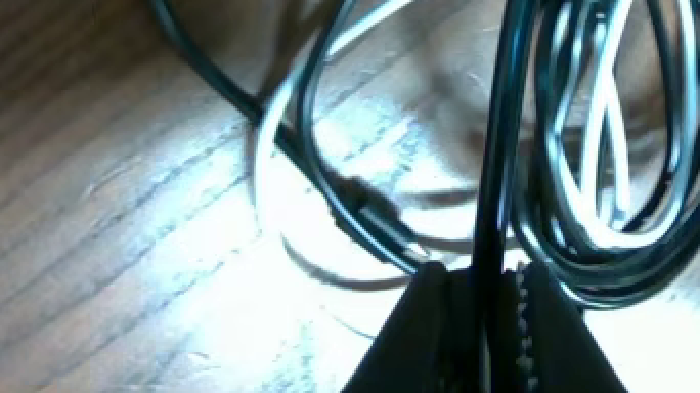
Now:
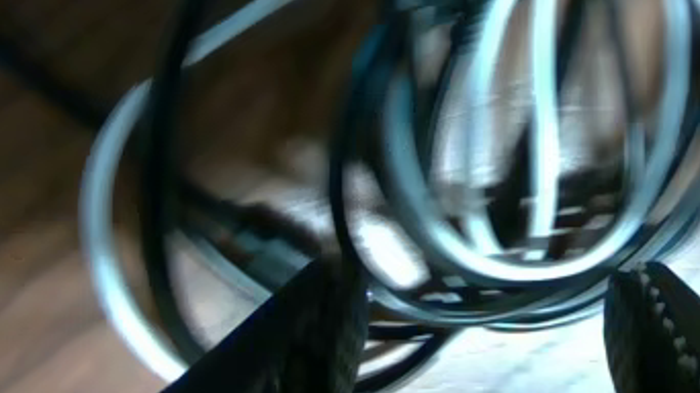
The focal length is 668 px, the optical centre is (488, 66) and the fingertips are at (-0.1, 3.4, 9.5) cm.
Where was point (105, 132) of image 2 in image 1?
[264, 120]
